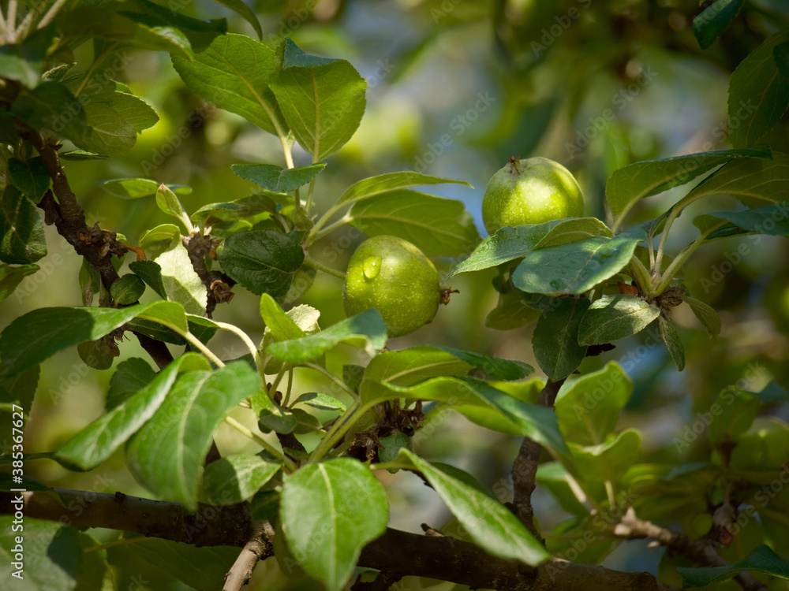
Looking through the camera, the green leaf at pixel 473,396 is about 33 centimetres away.
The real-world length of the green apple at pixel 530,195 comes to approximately 4 centimetres.
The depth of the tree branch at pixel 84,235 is 38 centimetres.
